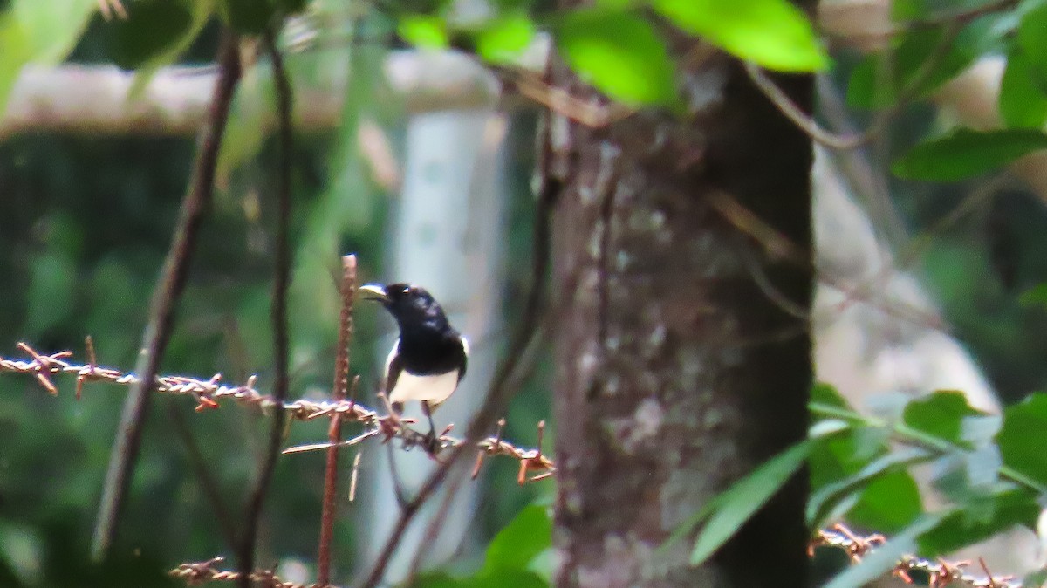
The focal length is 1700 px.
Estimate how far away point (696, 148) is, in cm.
135.7
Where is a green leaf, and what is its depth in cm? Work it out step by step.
Location: (905, 70)
Edge pixels: (847, 94), (964, 46)
Apparent span = √((964 - 847)² + (94 - 46)²) = 126 px
Real span ≈ 11.0 cm
Depth = focal length · real span / apparent span = 1700 · 11.0 / 126 = 148.4 cm
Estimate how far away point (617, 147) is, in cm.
137.9
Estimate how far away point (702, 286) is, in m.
1.355
